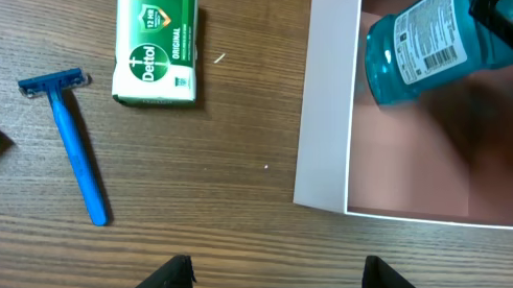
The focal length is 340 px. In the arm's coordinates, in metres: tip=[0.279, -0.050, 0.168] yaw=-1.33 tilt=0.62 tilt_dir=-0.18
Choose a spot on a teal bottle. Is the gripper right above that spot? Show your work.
Teal bottle: pixel (430, 46)
Where the gripper would land: (214, 216)
Error right in the picture ~ 0.142 m
Error up in the picture ~ 0.125 m
Picture right, in the arm's axes = (cos(yaw), sin(yaw)) = (cos(-1.33), sin(-1.33)) = (0.238, -0.971)
Picture up, in the arm's axes = (-sin(yaw), cos(yaw)) = (0.971, 0.238)
Move = error right * picture right + error up * picture up = 0.142 * (0.238, -0.971) + 0.125 * (0.971, 0.238) = (0.155, -0.108) m
New position = tip + move = (0.279, -0.050) + (0.155, -0.108) = (0.434, -0.158) m
Distance to move = sqrt(0.155**2 + (-0.108)**2) = 0.189 m
Lined up (within 0.02 m)? 0.189 >= 0.02, so no
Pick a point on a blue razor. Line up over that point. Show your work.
Blue razor: pixel (50, 84)
Where the gripper would land: (214, 216)
Error right in the picture ~ -0.117 m
Error up in the picture ~ 0.094 m
Picture right, in the arm's axes = (cos(yaw), sin(yaw)) = (cos(-1.33), sin(-1.33)) = (0.238, -0.971)
Picture up, in the arm's axes = (-sin(yaw), cos(yaw)) = (0.971, 0.238)
Move = error right * picture right + error up * picture up = -0.117 * (0.238, -0.971) + 0.094 * (0.971, 0.238) = (0.063, 0.136) m
New position = tip + move = (0.279, -0.050) + (0.063, 0.136) = (0.342, 0.086) m
Distance to move = sqrt(0.063**2 + 0.136**2) = 0.150 m
Lined up before moving (within 0.02 m)? 0.150 >= 0.02, so no
